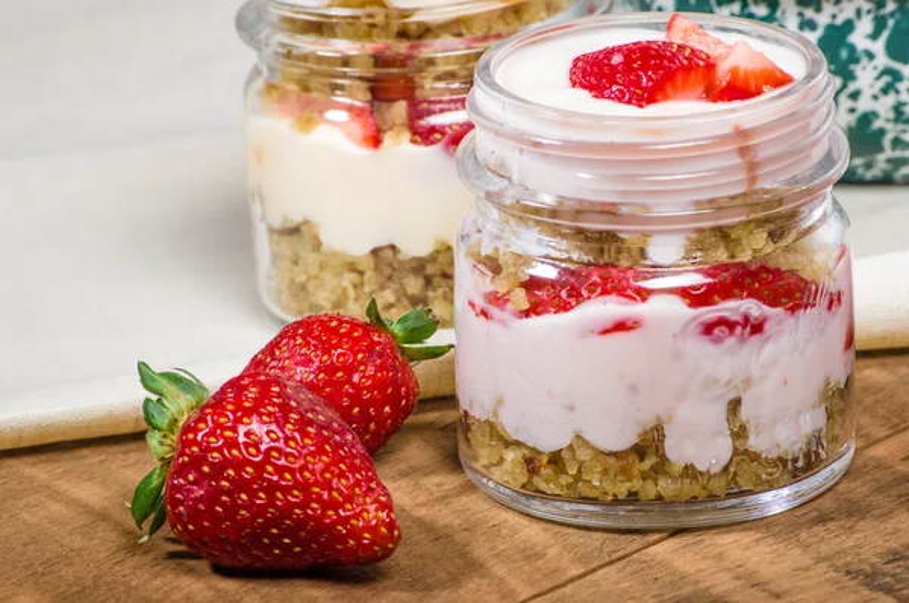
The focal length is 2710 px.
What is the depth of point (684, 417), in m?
0.461
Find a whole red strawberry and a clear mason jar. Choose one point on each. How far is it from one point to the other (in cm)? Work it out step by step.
Whole red strawberry: pixel (259, 476), depth ≈ 44.6 cm
Clear mason jar: pixel (655, 300), depth ≈ 45.6 cm
Gap across the image ≈ 7.2 cm
Depth gap = 45.6 − 44.6 = 1.0 cm
Distance = √(gap across the image² + depth gap²) = √(7.2² + 1.0²) = 7.3 cm
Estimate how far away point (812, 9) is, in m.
0.604
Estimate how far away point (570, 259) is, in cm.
46.3
